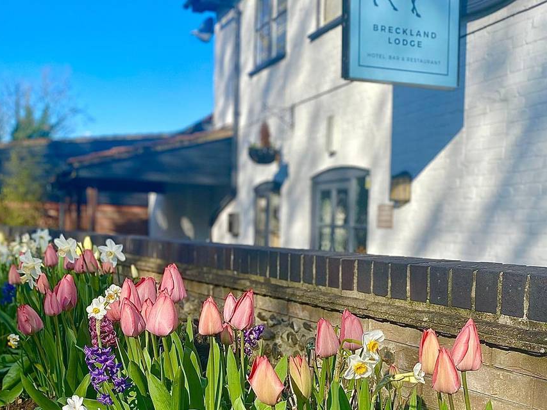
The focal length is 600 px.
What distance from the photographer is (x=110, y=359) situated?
7.28ft

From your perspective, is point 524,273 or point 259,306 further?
point 259,306

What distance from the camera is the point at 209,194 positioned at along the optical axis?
12510mm

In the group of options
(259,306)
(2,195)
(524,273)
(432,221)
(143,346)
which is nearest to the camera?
(524,273)

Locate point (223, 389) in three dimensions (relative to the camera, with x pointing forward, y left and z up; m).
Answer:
(2.36, 0.20, -0.73)

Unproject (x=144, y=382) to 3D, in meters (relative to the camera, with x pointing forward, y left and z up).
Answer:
(2.30, 0.49, -0.68)

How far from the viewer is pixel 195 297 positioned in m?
4.04

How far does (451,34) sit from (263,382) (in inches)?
157

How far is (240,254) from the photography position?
144 inches

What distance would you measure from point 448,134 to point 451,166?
0.99 feet

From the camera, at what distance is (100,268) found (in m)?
3.49

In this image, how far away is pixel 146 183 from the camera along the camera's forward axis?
1293 centimetres

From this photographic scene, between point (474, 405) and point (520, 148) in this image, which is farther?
point (520, 148)

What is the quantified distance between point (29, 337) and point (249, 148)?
6162 millimetres

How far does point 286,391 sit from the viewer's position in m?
2.37

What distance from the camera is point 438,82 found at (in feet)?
16.1

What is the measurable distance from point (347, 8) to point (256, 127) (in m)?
5.37

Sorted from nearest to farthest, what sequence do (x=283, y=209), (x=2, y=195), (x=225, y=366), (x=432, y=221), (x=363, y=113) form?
(x=225, y=366), (x=432, y=221), (x=363, y=113), (x=283, y=209), (x=2, y=195)

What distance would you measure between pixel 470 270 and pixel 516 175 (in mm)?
2897

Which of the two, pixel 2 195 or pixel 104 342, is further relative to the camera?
pixel 2 195

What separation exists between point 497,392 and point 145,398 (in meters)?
1.30

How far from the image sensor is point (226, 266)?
3781 mm

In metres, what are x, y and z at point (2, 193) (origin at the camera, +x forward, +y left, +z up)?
(15.89, 7.16, 0.31)
